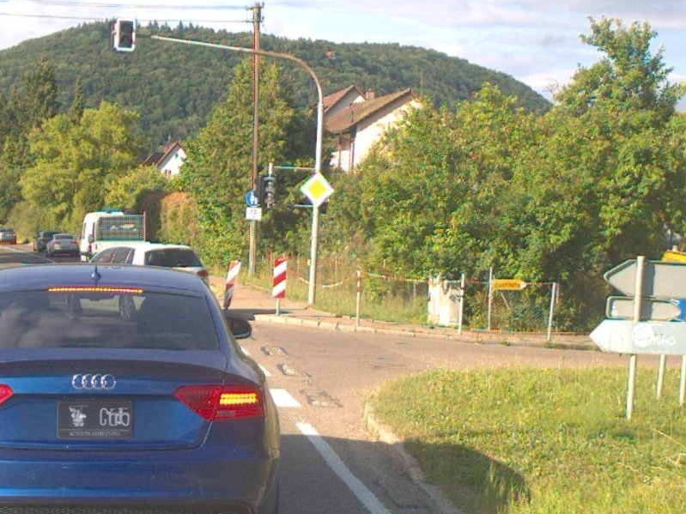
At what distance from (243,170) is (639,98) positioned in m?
25.2

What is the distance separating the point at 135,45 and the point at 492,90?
8278mm

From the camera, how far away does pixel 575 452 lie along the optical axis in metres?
10.3

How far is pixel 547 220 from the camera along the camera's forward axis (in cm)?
2891

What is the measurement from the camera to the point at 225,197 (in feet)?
180

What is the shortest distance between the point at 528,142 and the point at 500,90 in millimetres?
1238

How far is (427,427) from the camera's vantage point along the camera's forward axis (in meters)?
11.0

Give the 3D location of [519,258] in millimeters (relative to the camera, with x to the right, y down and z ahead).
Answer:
(3691, 40, 29741)

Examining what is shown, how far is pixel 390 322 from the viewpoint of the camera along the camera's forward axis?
29.1 m

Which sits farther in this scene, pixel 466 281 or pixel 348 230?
pixel 348 230

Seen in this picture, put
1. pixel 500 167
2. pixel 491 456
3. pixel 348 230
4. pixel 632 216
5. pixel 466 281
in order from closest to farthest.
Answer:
pixel 491 456 < pixel 466 281 < pixel 632 216 < pixel 500 167 < pixel 348 230

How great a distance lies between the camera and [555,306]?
96.7 ft

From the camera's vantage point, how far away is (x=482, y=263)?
2956cm

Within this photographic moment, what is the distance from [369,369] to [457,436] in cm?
751

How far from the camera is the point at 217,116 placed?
55992 mm

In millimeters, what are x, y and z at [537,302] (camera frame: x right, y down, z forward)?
(4066, 900, 29642)

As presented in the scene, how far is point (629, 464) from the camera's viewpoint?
9747 millimetres

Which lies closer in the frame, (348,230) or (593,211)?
(593,211)

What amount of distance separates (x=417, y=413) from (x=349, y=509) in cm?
375

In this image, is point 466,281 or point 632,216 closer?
point 466,281

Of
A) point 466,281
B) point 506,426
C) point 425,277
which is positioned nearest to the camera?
point 506,426

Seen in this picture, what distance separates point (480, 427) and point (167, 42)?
2246 cm

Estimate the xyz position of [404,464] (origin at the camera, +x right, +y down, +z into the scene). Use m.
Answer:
(0.44, 1.41, 10.00)
